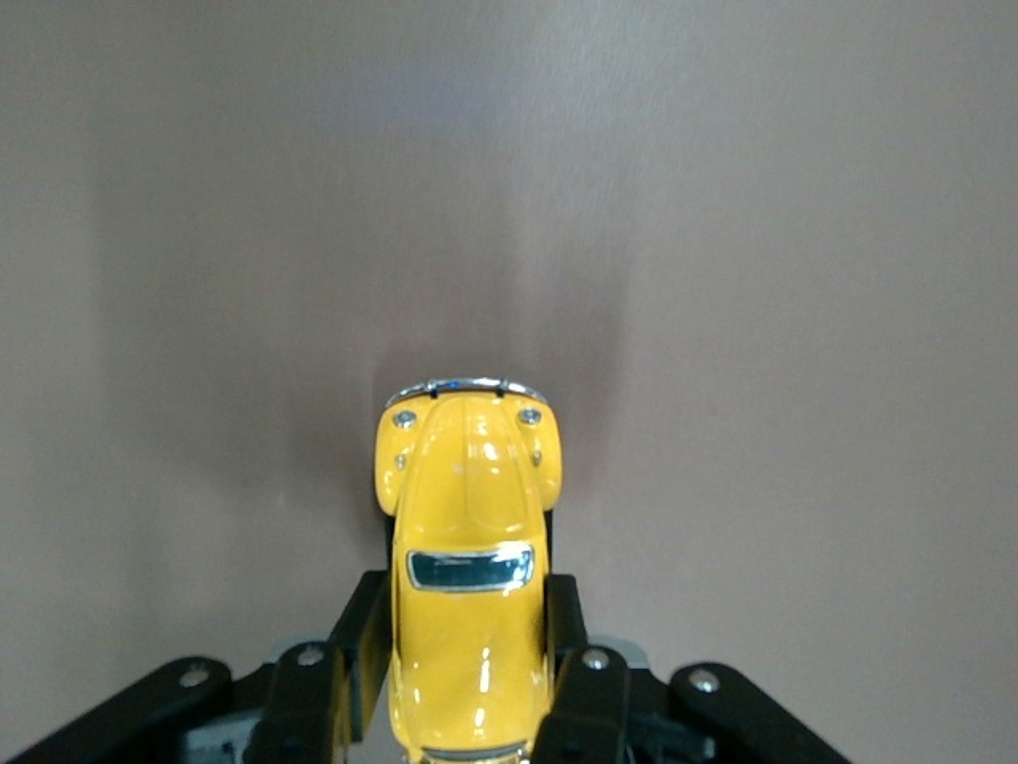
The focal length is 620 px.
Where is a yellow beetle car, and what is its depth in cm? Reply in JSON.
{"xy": [468, 449], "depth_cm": 13.6}
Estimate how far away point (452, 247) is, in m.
0.16
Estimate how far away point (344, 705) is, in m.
0.11
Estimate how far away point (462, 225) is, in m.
0.16
